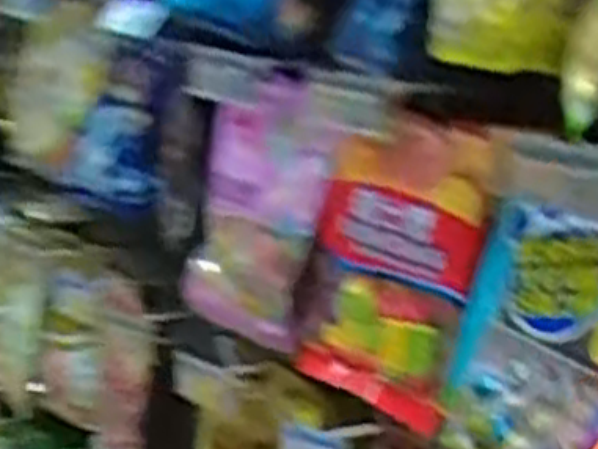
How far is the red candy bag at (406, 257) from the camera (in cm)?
94.3
